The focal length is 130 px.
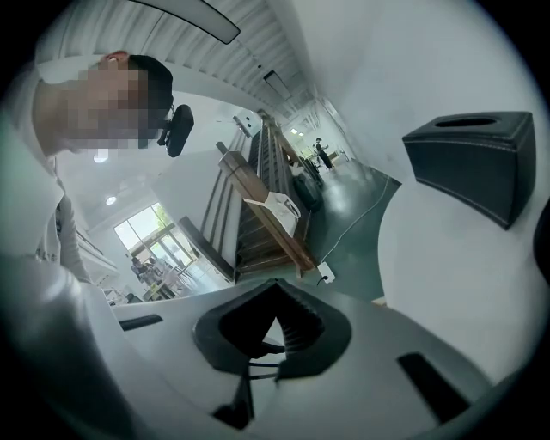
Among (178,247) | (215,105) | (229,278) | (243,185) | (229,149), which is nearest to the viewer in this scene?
(243,185)

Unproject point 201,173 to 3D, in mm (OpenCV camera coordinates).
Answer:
(-1545, -890, 2372)

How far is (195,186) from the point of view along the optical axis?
2143 millimetres

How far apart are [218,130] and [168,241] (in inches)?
223.21

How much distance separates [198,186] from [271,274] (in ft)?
6.614

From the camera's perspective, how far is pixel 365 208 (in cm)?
145.4

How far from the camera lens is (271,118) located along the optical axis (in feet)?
8.963

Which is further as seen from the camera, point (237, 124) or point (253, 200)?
point (237, 124)

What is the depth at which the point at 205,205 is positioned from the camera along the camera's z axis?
215.3cm

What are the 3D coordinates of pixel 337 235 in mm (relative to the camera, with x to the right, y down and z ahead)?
(704, 216, 1431)

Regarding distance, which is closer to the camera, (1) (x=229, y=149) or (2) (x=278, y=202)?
(2) (x=278, y=202)

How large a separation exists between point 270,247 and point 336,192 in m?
1.739

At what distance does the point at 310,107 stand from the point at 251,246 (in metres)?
4.621

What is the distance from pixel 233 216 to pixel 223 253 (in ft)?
2.582

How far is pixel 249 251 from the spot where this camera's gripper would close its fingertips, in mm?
1996

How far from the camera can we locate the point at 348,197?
1993mm

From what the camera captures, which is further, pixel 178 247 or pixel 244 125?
pixel 178 247

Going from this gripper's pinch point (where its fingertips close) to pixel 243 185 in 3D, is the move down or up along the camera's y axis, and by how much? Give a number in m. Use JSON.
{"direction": "up", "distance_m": 0.298}

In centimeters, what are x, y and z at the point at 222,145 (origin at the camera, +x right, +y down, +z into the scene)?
(-148.8, -192.6, 311.9)

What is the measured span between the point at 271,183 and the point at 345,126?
2257 mm

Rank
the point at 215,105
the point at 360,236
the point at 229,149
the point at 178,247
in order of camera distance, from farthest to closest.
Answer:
the point at 178,247, the point at 215,105, the point at 229,149, the point at 360,236

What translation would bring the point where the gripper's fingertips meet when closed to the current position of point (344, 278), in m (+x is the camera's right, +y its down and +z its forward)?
(0.556, 0.450, 0.830)

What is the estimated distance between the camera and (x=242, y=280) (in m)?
1.877

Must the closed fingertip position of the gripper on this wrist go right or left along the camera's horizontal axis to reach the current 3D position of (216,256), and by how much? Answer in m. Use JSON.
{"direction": "left", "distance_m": 0.937}

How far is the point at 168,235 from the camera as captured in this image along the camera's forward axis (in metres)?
5.498

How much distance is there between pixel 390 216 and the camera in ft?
0.599

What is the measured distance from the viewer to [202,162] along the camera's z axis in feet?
8.186
